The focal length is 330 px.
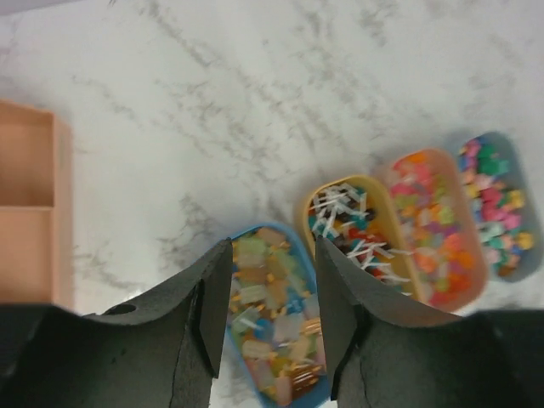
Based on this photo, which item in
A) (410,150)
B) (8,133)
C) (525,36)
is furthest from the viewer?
(525,36)

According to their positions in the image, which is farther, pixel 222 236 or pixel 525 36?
pixel 525 36

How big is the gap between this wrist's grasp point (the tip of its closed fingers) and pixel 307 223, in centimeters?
19.4

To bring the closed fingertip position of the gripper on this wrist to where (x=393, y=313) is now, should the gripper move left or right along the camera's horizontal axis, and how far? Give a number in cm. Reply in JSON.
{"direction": "right", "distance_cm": 2.6}

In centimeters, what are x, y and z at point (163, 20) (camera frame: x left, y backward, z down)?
(12.0, -34.9, -19.5)

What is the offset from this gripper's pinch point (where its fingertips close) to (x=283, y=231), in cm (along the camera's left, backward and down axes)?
(-0.9, -20.0, 0.9)

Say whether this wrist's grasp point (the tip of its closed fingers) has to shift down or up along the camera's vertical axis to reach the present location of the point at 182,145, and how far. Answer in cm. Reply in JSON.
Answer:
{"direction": "up", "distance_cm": 8.1}

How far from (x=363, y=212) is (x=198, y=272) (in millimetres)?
307

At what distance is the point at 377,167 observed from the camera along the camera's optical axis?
1.346ft

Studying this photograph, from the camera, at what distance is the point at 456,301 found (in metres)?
0.393

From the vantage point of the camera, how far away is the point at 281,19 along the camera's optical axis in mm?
387

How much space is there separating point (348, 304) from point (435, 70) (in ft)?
1.527

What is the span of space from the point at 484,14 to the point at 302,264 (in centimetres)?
45.2

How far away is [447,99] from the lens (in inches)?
17.63

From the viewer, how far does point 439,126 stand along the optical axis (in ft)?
1.445

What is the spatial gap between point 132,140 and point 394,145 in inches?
12.07

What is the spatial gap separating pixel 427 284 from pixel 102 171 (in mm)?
380

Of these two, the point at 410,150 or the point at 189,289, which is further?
the point at 410,150

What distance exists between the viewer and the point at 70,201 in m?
0.310

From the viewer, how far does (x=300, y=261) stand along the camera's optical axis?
353 mm

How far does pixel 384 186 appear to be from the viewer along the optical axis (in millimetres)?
372

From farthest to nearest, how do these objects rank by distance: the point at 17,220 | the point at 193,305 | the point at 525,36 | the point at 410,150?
1. the point at 525,36
2. the point at 410,150
3. the point at 17,220
4. the point at 193,305

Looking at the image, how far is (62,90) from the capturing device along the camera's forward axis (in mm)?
318

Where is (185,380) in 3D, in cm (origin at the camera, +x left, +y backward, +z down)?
(1.9, -6.9, 3.7)

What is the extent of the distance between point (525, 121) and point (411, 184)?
0.791 ft

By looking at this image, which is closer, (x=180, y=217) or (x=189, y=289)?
(x=189, y=289)

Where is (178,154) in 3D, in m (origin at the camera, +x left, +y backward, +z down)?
(0.101, -0.345, -0.053)
